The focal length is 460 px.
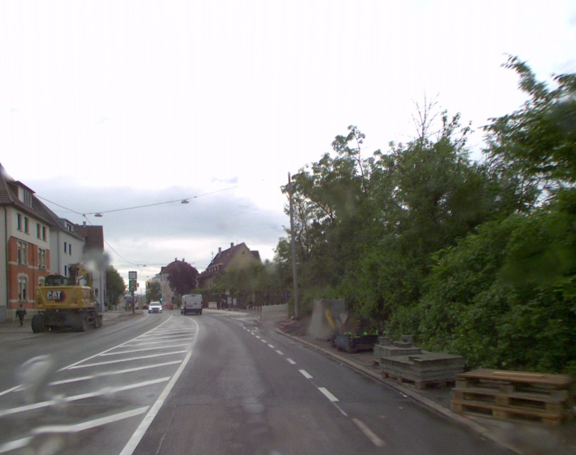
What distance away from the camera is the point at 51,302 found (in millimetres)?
22474

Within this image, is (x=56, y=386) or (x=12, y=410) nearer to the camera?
(x=12, y=410)

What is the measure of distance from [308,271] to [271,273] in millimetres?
19598

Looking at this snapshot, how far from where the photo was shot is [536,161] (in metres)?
7.44

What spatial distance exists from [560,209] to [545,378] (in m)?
2.80

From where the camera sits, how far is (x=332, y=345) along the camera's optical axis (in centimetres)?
1413

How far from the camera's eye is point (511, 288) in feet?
26.1

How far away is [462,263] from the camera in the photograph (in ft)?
33.7

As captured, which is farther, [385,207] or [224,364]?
[385,207]

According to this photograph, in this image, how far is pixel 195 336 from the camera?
18963 millimetres

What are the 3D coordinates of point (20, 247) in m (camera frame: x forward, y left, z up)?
(38.26, 23.94, -1.70)

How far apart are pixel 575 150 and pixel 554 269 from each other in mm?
1666

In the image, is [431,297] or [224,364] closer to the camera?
[224,364]

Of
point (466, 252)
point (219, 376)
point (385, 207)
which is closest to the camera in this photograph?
point (219, 376)

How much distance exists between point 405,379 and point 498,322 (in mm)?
1716

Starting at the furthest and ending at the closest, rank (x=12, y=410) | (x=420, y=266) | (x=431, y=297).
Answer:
1. (x=420, y=266)
2. (x=431, y=297)
3. (x=12, y=410)

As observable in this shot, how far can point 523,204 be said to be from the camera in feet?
60.4

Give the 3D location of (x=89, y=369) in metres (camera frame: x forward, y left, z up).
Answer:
(9.43, 4.48, -3.12)

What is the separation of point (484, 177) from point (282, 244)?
32.1 m

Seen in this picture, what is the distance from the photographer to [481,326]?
321 inches

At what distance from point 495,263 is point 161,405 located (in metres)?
7.10

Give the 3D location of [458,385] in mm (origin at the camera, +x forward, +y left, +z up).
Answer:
(5965, -2162, -2026)

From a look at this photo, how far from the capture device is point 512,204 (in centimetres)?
1573
